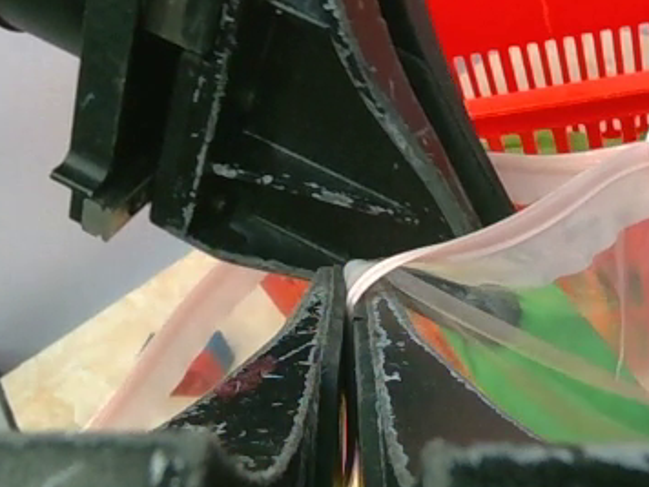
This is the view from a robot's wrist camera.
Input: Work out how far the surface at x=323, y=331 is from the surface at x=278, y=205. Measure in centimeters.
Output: 7.3 centimetres
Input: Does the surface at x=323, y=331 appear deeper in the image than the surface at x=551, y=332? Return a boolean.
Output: false
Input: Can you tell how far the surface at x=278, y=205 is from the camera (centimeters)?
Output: 18.1 centimetres
